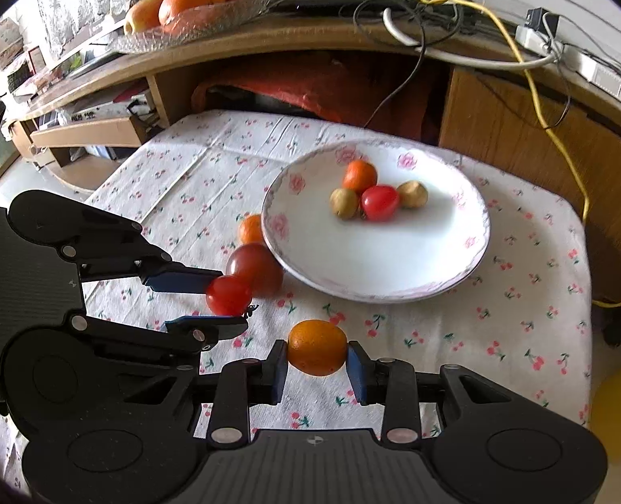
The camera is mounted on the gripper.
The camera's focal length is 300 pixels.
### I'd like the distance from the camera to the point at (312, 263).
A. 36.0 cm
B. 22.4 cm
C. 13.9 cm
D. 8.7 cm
B

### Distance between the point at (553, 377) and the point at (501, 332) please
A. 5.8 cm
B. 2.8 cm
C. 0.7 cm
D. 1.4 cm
A

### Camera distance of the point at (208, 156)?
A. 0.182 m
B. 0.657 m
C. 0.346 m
C

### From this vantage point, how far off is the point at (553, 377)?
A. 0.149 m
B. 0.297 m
A

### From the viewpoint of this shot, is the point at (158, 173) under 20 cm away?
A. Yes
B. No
B

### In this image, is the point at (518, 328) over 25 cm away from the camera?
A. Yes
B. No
B

